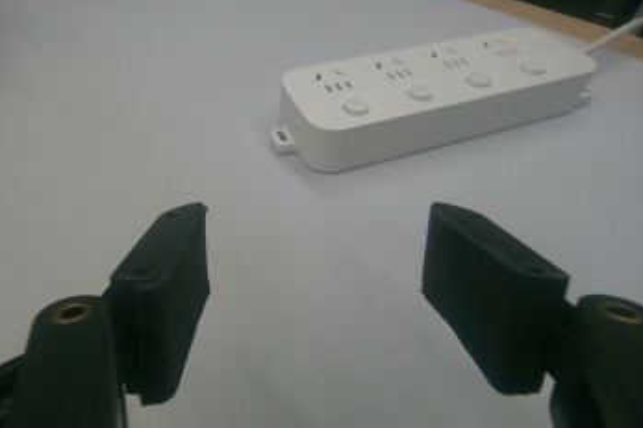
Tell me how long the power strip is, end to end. 205mm
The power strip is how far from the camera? 224mm
